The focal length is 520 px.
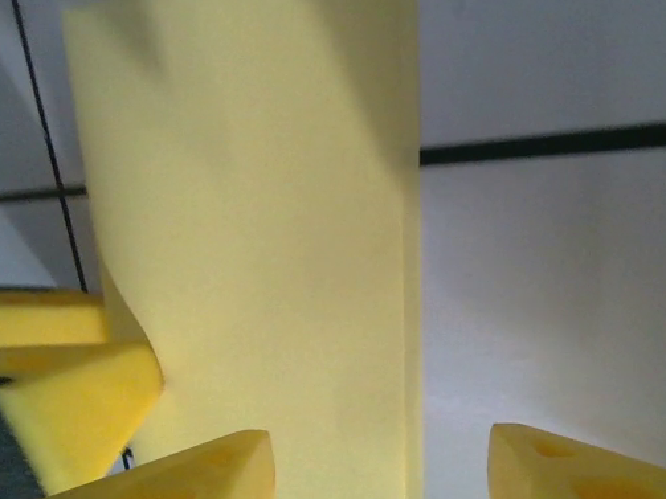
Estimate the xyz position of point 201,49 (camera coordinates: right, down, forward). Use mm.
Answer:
(-29, -45, 121)

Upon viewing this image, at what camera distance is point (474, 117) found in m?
0.094

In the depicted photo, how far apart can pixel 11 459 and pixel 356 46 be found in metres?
0.110

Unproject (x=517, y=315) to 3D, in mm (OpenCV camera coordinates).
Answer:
(35, 13, 97)

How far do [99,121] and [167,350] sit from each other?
64mm

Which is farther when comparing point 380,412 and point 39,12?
point 39,12

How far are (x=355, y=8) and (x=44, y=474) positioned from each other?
0.116 meters

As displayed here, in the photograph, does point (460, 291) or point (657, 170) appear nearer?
point (657, 170)

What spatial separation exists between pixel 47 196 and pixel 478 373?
0.165 m

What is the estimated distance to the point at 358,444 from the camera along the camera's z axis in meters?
0.128

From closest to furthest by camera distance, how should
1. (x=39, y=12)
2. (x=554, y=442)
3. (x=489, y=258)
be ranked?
(x=554, y=442)
(x=489, y=258)
(x=39, y=12)

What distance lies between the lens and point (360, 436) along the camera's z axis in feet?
0.416

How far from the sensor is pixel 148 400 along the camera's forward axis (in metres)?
0.141

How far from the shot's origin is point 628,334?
0.086 meters

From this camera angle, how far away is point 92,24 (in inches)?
5.38

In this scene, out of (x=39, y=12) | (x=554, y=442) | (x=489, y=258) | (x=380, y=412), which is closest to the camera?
(x=554, y=442)

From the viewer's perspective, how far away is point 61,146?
0.591 feet

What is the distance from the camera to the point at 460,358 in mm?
107

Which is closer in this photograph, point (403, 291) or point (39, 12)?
point (403, 291)

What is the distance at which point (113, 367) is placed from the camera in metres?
0.131

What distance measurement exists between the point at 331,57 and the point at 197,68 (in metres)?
0.034

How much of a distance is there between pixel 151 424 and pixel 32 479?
45 mm

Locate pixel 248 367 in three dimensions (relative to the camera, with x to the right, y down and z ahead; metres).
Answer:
(-0.022, 0.031, 0.137)
